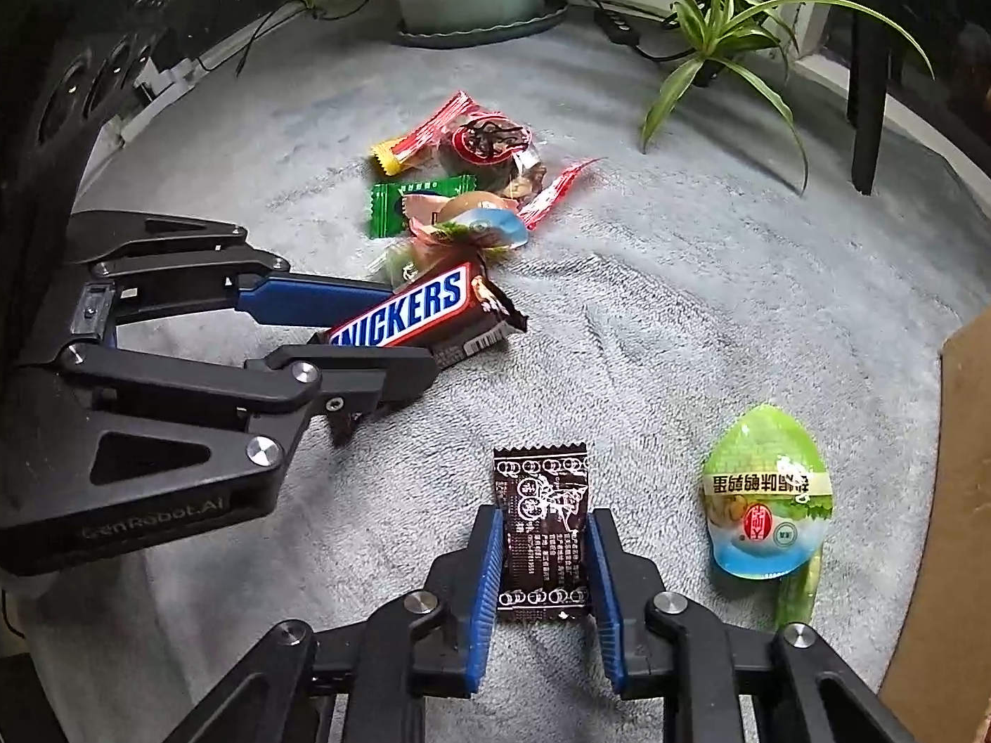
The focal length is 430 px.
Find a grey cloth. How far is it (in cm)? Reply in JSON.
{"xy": [686, 291], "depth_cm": 15.3}
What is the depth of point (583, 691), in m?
0.108
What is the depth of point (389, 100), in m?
0.222
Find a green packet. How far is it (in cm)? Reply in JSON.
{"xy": [389, 221], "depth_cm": 17.1}
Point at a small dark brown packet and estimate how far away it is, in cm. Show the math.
Position in the image: (538, 485)
Endpoints: (539, 447), (545, 619)
Size in pixels = sqrt((545 - 539)**2 + (619 - 447)**2) = 172 px
True size ~ 5.1 cm
Depth = focal length * true size / size in pixels = 430 * 5.1 / 172 = 12.8 cm
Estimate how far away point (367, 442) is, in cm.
14.0
